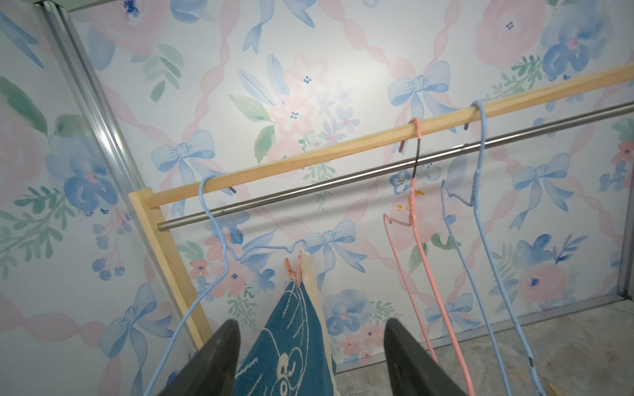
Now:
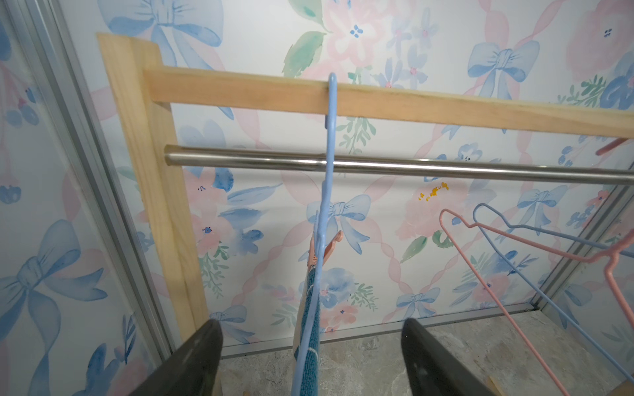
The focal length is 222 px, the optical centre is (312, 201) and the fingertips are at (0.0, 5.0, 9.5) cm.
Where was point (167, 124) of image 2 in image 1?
[157, 214]
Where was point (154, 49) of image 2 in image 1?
[147, 190]
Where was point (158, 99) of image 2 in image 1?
[151, 207]
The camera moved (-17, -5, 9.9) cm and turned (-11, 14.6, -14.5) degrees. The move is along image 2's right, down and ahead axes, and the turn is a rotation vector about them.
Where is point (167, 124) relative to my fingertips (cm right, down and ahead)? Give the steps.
Match in image 1: (157, 214)
Lens distortion: small
Corrected for the turn = (157, 214) rotated by (11, -14.6, 14.5) degrees = (54, 109)
Shift in x = 54 - 167 = -113 px
Pixels from centre = 54 - 312 = -258 px
Depth = (focal length * move right - pixels from centre * move ahead) / shift = (222 * (-17) - (-258) * 9.9) / (-113) = (-3774 - (-2554.2)) / (-113) = -1219.8 / (-113) = 10.8 cm
Right of the camera ≈ -7.1 cm
Down from the camera ≈ -3.5 cm
Offset = (right, down, depth) - fingertips = (-7.1, -3.5, 10.8) - (0.0, 5.0, 9.5) = (-7.1, -8.5, 1.3) cm
If I closed now, would that point be between the fingertips? no
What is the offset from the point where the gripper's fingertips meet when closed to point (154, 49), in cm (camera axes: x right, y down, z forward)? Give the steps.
Match in image 1: (147, 190)
Lens distortion: small
Corrected for the turn = (147, 190) rotated by (11, -14.6, 14.5) degrees = (40, 72)
Shift in x = 40 - 154 = -114 px
Pixels from centre = 40 - 312 = -272 px
Depth = (focal length * move right - pixels from centre * move ahead) / shift = (222 * (-17) - (-272) * 9.9) / (-114) = (-3774 - (-2692.8)) / (-114) = -1081.2 / (-114) = 9.5 cm
Right of the camera ≈ -6.7 cm
Down from the camera ≈ -6.1 cm
Offset = (right, down, depth) - fingertips = (-6.7, -6.1, 9.5) - (0.0, 5.0, 9.5) = (-6.7, -11.1, 0.0) cm
If I closed now, would that point be between the fingertips? no
